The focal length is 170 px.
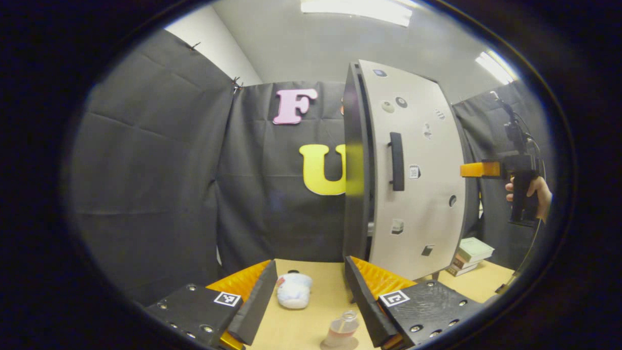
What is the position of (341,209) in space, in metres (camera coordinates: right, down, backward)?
(0.186, 0.232, -0.947)

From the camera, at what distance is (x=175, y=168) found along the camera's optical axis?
0.65 metres

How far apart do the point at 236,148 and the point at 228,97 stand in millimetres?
564

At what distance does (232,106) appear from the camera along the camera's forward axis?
3.657ft

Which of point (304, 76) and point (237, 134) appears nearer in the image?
point (237, 134)

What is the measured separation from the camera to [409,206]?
39.4 cm

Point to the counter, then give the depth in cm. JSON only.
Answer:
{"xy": [315, 295], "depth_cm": 51.6}

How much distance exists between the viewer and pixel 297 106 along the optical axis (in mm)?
1132

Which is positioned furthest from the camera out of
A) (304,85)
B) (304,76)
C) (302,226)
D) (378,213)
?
(304,76)

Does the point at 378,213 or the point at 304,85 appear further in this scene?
the point at 304,85

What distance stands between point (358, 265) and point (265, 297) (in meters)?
0.09

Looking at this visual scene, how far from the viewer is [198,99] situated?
78.0 centimetres

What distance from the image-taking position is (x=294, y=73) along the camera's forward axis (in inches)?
100.04

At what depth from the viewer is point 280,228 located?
0.97 metres

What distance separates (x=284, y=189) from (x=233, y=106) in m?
0.88

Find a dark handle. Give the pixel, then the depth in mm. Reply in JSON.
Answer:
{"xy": [396, 161], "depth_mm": 361}

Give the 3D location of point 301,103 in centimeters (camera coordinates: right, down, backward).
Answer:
(-7.5, -61.9, -113.6)

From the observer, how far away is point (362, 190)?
1.469 feet

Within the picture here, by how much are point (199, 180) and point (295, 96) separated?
0.99 m

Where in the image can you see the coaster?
(339, 344)
